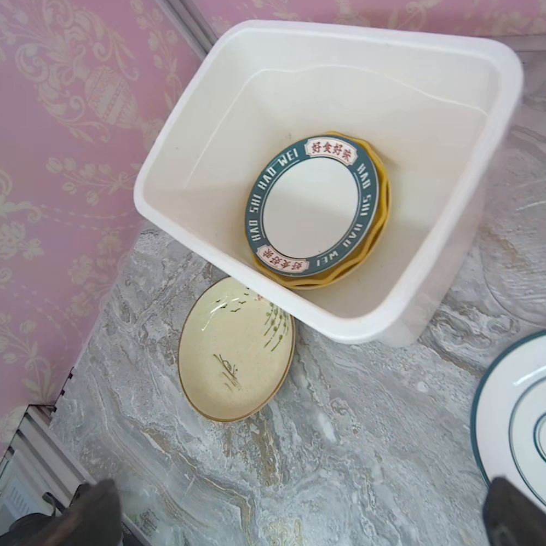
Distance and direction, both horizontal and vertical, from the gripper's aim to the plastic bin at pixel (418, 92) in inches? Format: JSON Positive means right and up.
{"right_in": 4.4, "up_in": 3.4}
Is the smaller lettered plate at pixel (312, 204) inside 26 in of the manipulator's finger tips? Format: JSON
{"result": true}
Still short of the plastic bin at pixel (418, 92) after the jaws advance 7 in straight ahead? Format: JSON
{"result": true}
